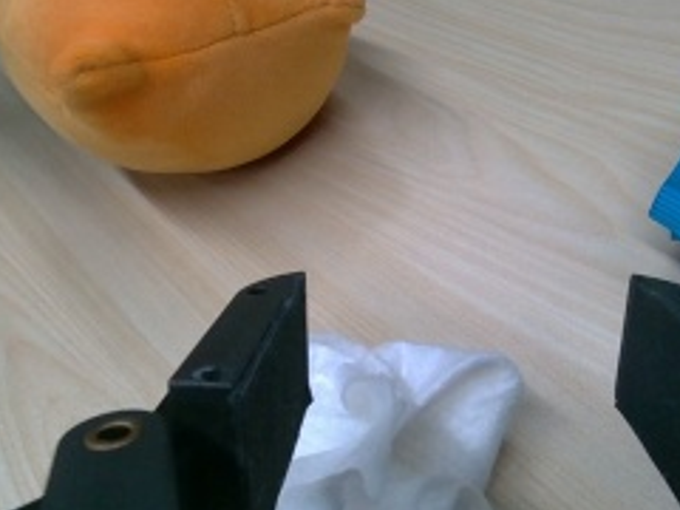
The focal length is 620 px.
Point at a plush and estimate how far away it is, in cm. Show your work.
Location: (174, 32)
Opposite edges: (1, 52), (344, 52)
Apparent size = 344 - 1 = 343 px
Physical size ≈ 11.7 cm
Distance from the camera = focal length × physical size / apparent size = 620 × 11.7 / 343 = 21.1 cm
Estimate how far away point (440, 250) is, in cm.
21.5
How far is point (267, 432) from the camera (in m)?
0.080
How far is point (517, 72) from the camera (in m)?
0.272
